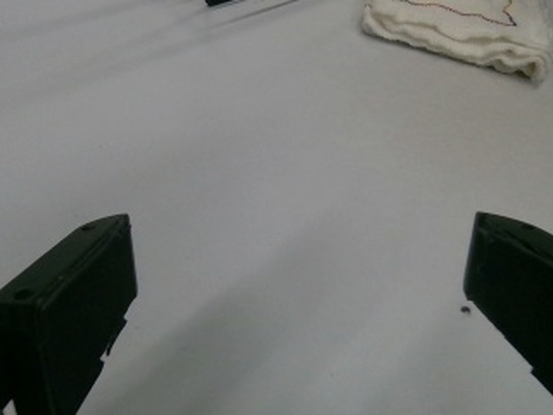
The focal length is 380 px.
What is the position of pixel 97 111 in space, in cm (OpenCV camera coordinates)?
(-9.5, -5.1, 19.4)

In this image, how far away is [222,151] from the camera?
0.191 meters

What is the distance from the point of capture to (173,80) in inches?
8.61

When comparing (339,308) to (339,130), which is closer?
(339,308)

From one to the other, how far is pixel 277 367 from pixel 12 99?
0.619 ft

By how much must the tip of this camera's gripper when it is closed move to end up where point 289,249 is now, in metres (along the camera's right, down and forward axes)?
(0.001, 0.011, 0.049)

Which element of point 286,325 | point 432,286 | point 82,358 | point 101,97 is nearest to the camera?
point 82,358

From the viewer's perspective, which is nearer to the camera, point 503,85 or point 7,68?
point 7,68

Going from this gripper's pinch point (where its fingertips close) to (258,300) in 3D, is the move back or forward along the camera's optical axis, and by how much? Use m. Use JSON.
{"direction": "forward", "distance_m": 0.034}

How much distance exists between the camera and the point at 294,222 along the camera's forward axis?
0.565ft

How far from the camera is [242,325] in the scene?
141mm

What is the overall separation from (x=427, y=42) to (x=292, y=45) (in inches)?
3.91

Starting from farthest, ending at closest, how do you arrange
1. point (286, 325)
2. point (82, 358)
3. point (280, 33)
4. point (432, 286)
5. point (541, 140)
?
point (280, 33) → point (541, 140) → point (432, 286) → point (286, 325) → point (82, 358)

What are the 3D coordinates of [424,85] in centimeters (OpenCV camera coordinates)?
(9.8, -8.1, 25.3)

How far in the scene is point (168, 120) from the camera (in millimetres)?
198

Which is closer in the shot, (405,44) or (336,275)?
(336,275)

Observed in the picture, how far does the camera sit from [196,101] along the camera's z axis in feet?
0.692

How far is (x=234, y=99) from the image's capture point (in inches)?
8.52

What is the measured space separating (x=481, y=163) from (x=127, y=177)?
190 millimetres

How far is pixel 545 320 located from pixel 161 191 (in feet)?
0.480

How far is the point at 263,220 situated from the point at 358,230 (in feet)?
0.145

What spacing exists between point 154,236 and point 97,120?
7.8 cm

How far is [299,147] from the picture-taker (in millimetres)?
201

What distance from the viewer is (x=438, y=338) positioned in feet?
0.492

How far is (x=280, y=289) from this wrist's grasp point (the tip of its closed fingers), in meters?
0.046

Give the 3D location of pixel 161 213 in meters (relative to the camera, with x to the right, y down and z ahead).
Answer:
(-0.051, 0.003, 0.164)

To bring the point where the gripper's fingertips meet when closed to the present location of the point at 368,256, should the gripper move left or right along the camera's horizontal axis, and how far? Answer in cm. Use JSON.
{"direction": "right", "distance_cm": 3.6}
